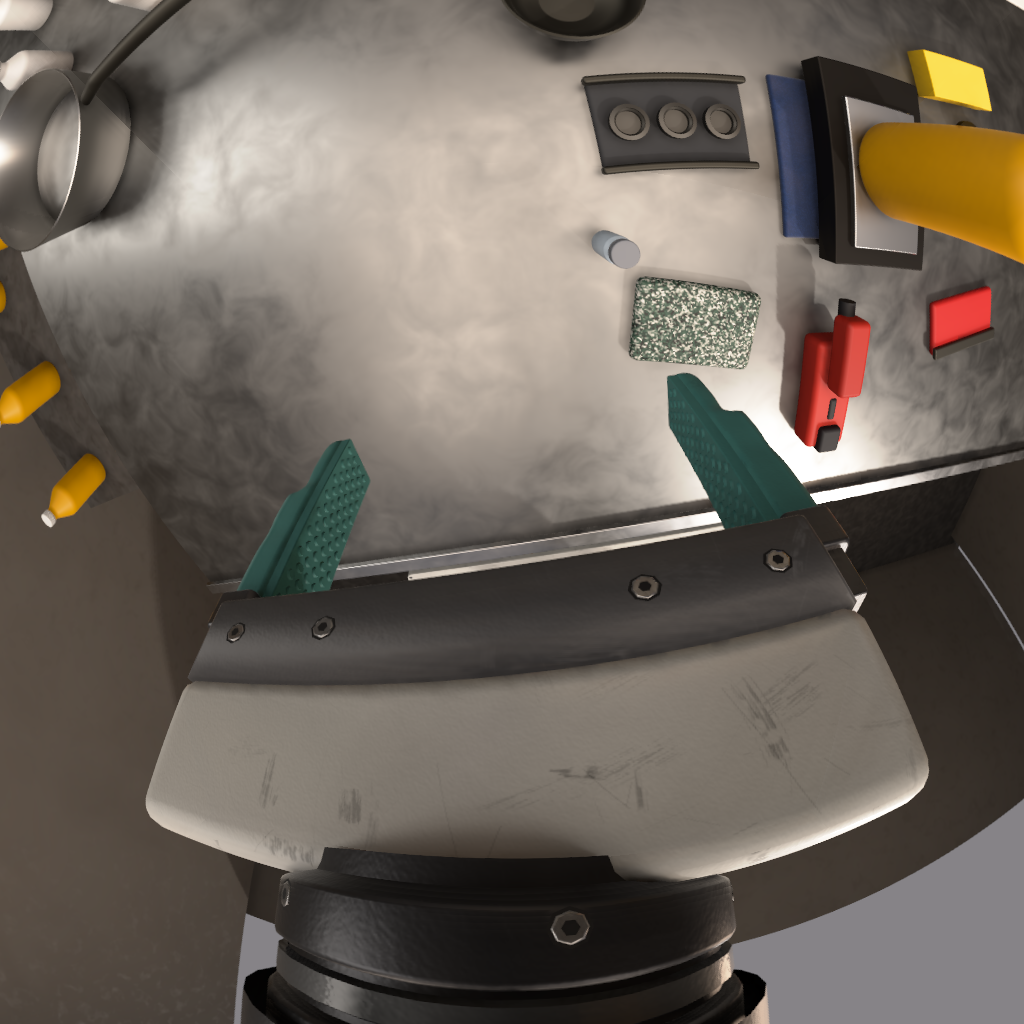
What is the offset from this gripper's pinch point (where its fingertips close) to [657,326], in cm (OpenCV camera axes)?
(14.6, -15.6, 25.0)

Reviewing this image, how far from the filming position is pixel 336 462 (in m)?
0.139

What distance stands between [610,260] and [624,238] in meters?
0.023

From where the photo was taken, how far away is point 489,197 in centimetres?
33.7

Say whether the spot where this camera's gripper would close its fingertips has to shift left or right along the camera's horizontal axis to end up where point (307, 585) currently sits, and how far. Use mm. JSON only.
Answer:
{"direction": "left", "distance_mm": 54}

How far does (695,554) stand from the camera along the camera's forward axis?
0.203ft

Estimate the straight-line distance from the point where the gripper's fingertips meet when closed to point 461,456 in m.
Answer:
0.381

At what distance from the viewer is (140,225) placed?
305mm

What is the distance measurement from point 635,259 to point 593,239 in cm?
8.3

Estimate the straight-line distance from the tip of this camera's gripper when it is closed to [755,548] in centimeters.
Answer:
10.4

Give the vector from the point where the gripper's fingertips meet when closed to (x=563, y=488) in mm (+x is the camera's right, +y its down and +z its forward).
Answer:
(66, -1, 405)

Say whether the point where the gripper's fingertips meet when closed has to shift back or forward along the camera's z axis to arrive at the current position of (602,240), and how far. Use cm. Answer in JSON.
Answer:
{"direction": "forward", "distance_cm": 17.2}

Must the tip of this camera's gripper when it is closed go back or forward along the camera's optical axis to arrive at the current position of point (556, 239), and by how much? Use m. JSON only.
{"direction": "forward", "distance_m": 0.213}

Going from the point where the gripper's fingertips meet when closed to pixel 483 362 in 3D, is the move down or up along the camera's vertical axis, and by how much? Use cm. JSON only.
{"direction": "up", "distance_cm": 12.8}

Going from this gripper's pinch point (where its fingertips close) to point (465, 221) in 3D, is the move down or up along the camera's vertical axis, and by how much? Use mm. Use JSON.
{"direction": "up", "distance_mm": 242}

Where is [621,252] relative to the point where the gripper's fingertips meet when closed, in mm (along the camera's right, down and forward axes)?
(85, -170, 144)

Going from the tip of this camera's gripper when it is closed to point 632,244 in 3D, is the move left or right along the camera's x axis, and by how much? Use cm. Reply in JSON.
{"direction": "right", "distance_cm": 9.3}

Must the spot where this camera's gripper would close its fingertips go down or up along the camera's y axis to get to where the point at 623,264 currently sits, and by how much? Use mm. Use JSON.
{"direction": "up", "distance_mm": 163}

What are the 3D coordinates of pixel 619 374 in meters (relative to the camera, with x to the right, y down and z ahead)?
(0.116, -0.148, 0.454)

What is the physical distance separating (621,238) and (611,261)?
0.025 m
